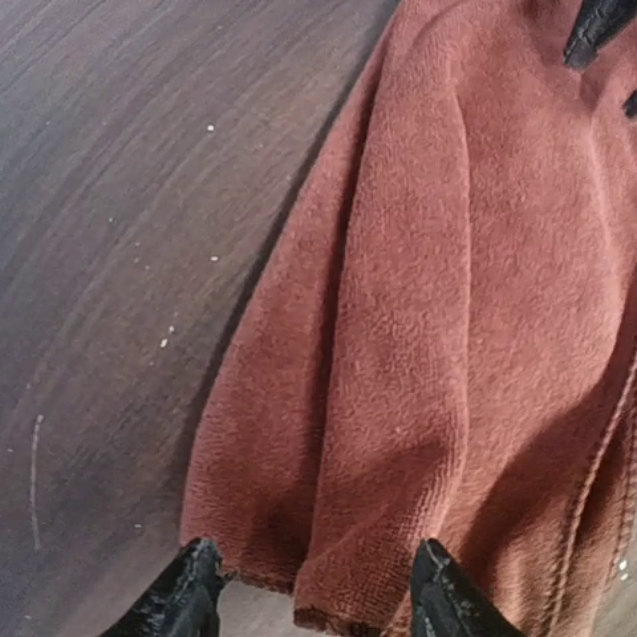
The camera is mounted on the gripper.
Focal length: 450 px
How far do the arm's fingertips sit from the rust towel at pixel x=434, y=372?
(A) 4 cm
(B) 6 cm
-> B
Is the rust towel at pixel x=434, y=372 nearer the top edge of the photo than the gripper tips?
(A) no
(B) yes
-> B
